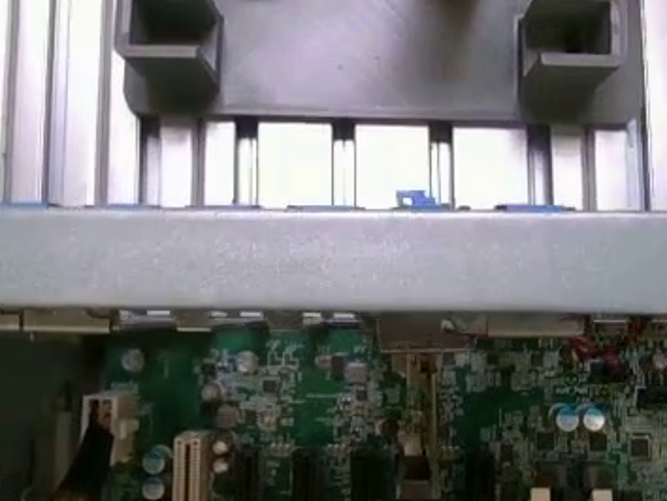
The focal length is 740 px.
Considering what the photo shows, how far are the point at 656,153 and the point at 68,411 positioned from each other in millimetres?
245

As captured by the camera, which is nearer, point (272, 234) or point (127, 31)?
point (272, 234)

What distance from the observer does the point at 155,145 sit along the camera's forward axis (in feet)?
0.993

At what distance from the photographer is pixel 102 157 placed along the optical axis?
302mm

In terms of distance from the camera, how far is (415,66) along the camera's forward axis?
0.976 feet

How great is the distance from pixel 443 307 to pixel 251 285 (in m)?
0.031

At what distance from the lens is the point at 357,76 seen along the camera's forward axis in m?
0.298

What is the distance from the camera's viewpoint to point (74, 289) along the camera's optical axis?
0.403 feet

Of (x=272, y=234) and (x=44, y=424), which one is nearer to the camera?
(x=272, y=234)

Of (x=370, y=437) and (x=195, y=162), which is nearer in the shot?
(x=370, y=437)

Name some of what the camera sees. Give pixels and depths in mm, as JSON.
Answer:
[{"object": "motherboard", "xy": [654, 434], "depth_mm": 264}]

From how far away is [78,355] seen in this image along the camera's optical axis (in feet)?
0.878

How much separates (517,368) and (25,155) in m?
0.211

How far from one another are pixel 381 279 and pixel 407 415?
0.160m

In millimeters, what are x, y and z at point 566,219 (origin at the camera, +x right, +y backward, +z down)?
(38, -121, -5)

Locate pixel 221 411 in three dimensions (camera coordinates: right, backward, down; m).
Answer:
(-0.040, -0.270, 0.058)

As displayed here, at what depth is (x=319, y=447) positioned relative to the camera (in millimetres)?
270

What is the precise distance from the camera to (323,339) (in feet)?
0.899
